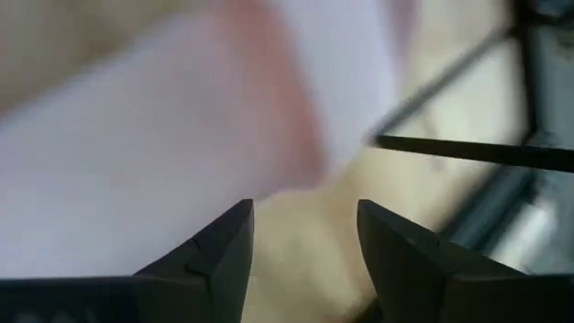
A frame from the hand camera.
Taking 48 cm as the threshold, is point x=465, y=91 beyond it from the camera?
Nope.
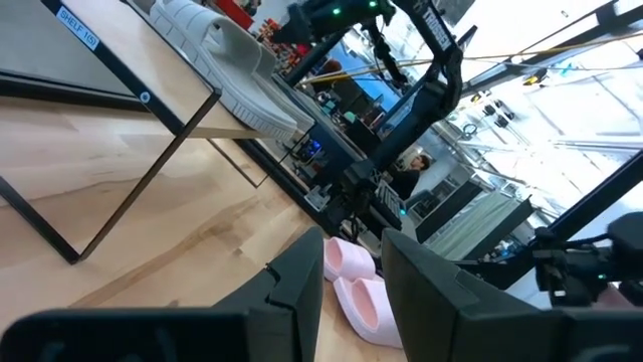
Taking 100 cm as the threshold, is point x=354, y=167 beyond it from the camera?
Nope.
